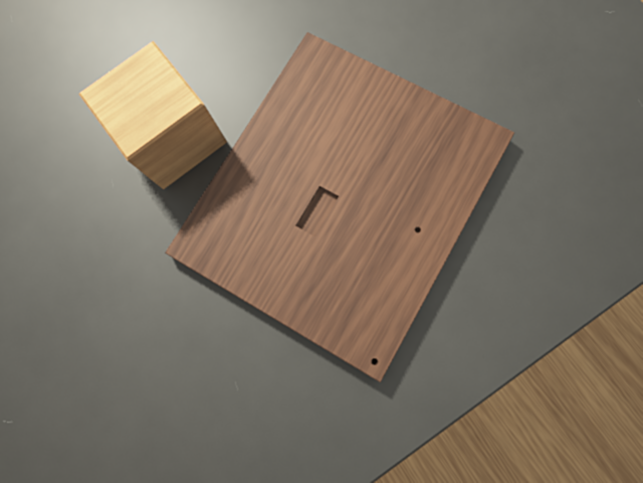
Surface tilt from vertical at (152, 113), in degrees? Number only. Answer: 90
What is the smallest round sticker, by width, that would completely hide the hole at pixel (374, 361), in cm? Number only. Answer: 0.4
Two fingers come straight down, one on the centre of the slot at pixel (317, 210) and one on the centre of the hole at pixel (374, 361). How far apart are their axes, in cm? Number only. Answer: 10.5
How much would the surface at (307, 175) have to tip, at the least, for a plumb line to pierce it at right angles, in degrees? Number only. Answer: 0
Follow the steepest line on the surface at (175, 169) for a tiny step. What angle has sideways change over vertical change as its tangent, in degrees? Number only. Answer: 0
